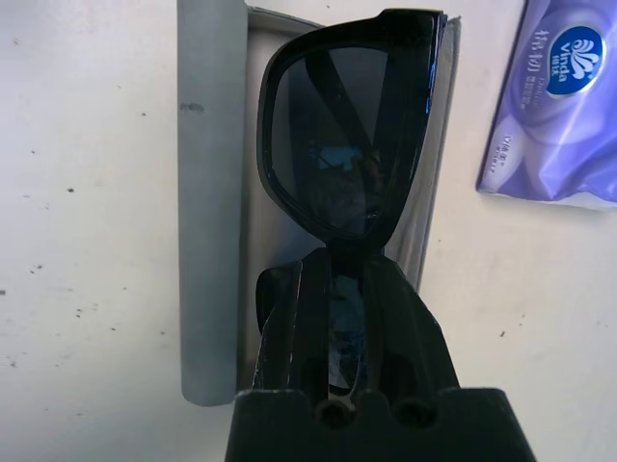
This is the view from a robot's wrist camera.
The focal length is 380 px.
**What's the camera depth reading for the black sunglasses near <337, 144>?**
10.8 centimetres

**What's the camera depth reading for the purple tissue pack near <559, 124>?**
15.9 centimetres

**What's the camera depth reading for point <307, 322>?**
8.6 centimetres

**What's the camera depth reading for point <114, 433>?**
16.7 centimetres

**What's the camera depth reading for point <304, 336>?**
8.2 centimetres

**What's the camera depth reading for point <103, 279>?**
14.7 centimetres

**how far away is point <85, 121> from the camera in this shot**
13.0 centimetres

**From where this photo was taken, how far away is point <172, 192>?**
14.7 centimetres

